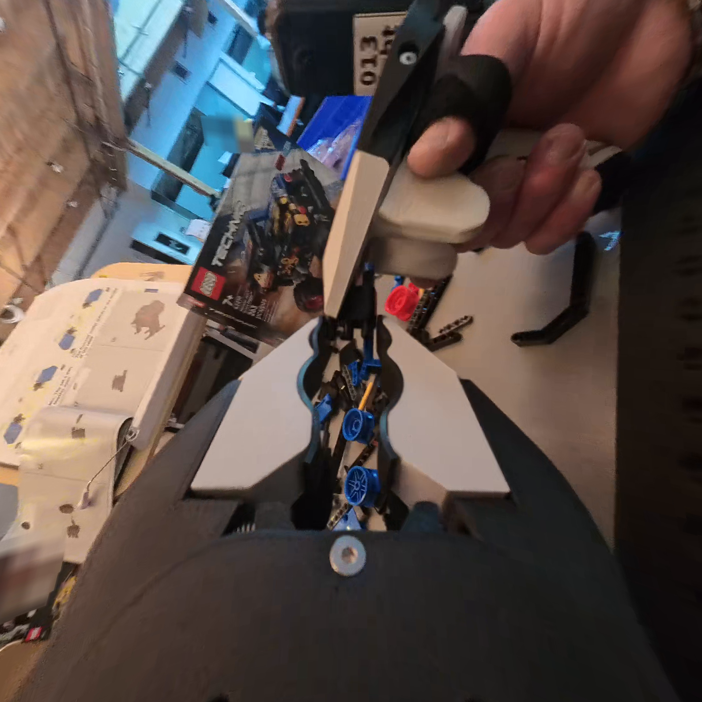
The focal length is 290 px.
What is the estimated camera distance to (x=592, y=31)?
0.379 feet

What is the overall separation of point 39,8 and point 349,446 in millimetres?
6302

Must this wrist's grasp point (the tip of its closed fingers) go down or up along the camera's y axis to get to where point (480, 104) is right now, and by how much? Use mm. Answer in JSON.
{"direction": "up", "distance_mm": 77}

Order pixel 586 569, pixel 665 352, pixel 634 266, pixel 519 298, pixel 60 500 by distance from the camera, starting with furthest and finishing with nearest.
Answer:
pixel 60 500, pixel 519 298, pixel 634 266, pixel 665 352, pixel 586 569

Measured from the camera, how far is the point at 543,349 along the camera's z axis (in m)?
0.19

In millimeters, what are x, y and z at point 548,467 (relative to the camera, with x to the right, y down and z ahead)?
(45, 27, 68)

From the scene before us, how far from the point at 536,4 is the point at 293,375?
0.569ft

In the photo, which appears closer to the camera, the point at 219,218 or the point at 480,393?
the point at 480,393

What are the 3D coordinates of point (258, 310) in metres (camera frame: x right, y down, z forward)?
(-0.115, -0.051, 0.368)

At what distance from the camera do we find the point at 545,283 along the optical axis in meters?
0.20

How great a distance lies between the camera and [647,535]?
0.373ft

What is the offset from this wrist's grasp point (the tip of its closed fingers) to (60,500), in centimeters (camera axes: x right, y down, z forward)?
(-33.9, 19.0, 19.2)

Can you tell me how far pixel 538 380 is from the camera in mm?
182

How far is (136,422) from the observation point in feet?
1.15

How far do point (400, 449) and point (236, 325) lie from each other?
36.3 centimetres

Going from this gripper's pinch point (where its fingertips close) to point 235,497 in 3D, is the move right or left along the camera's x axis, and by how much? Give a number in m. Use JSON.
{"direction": "left", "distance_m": 0.024}

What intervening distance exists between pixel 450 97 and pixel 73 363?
1.770ft

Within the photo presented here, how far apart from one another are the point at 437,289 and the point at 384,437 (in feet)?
0.74

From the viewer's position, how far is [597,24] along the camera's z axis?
0.12 metres

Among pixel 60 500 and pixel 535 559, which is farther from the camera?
pixel 60 500

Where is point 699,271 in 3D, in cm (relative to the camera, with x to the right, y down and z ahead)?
(15.0, -3.4, 12.7)

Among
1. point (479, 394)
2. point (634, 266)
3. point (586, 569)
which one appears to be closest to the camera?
point (586, 569)

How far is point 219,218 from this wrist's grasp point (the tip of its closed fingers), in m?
0.29

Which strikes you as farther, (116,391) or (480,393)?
(116,391)

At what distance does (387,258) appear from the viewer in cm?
16.0

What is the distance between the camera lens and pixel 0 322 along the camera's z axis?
4878 mm

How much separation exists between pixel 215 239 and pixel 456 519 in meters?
0.37
